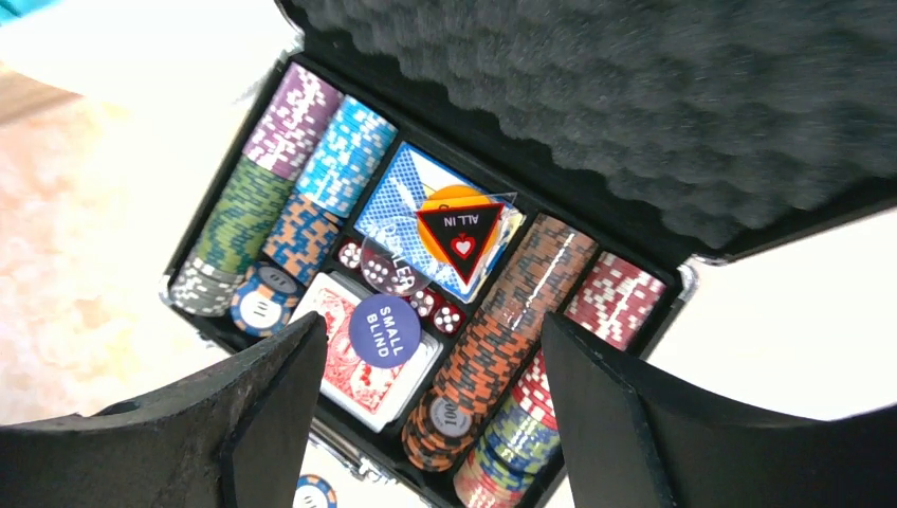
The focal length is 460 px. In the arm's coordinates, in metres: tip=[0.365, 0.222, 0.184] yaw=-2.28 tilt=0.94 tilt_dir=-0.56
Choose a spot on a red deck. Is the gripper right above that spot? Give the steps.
Red deck: at (364, 386)
Going straight down, the gripper lands at: (484, 303)
Error right in the picture ≈ -0.079 m
Error up in the picture ≈ -0.055 m
Picture right, in the arm's axes = (cos(yaw), sin(yaw)) = (cos(-2.28), sin(-2.28)) = (-0.651, -0.759)
Picture up, in the arm's axes = (-sin(yaw), cos(yaw)) = (0.759, -0.651)
Move = error right × picture right + error up × picture up = -0.079 × (-0.651, -0.759) + (-0.055) × (0.759, -0.651) = (0.010, 0.096) m
Goal = tip + move = (0.365, 0.222) + (0.010, 0.096) = (0.375, 0.318) m
Length of the move = √(0.010² + 0.096²) = 0.097 m
Lined up (within 0.02 m)? 0.097 ≥ 0.02, so no
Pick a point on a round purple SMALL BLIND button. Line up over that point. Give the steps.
Round purple SMALL BLIND button: at (384, 331)
Going straight down, the gripper lands at: (484, 303)
Error right in the picture ≈ -0.065 m
Error up in the picture ≈ -0.018 m
Picture right, in the arm's axes = (cos(yaw), sin(yaw)) = (cos(-2.28), sin(-2.28)) = (-0.651, -0.759)
Picture up, in the arm's axes = (-sin(yaw), cos(yaw)) = (0.759, -0.651)
Move = error right × picture right + error up × picture up = -0.065 × (-0.651, -0.759) + (-0.018) × (0.759, -0.651) = (0.029, 0.061) m
Goal = tip + move = (0.365, 0.222) + (0.029, 0.061) = (0.394, 0.283) m
Length of the move = √(0.029² + 0.061²) = 0.068 m
Lined up already (within 0.02 m)? 0.068 ≥ 0.02, so no
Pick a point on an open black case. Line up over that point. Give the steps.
Open black case: at (635, 106)
Going straight down, the gripper lands at: (484, 303)
Error right in the picture ≈ 0.073 m
Error up in the picture ≈ 0.086 m
Picture right, in the arm's axes = (cos(yaw), sin(yaw)) = (cos(-2.28), sin(-2.28)) = (-0.651, -0.759)
Picture up, in the arm's axes = (-sin(yaw), cos(yaw)) = (0.759, -0.651)
Move = error right × picture right + error up × picture up = 0.073 × (-0.651, -0.759) + 0.086 × (0.759, -0.651) = (0.018, -0.111) m
Goal = tip + move = (0.365, 0.222) + (0.018, -0.111) = (0.383, 0.111) m
Length of the move = √(0.018² + (-0.111)²) = 0.112 m
Lined up already (within 0.02 m)? 0.112 ≥ 0.02, so no
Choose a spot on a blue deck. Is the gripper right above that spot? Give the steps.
Blue deck: at (397, 206)
Going straight down, the gripper lands at: (484, 303)
Error right in the picture ≈ -0.056 m
Error up in the picture ≈ 0.061 m
Picture right, in the arm's axes = (cos(yaw), sin(yaw)) = (cos(-2.28), sin(-2.28)) = (-0.651, -0.759)
Picture up, in the arm's axes = (-sin(yaw), cos(yaw)) = (0.759, -0.651)
Move = error right × picture right + error up × picture up = -0.056 × (-0.651, -0.759) + 0.061 × (0.759, -0.651) = (0.083, 0.003) m
Goal = tip + move = (0.365, 0.222) + (0.083, 0.003) = (0.448, 0.225) m
Length of the move = √(0.083² + 0.003²) = 0.083 m
Lined up (within 0.02 m)? 0.083 ≥ 0.02, so no
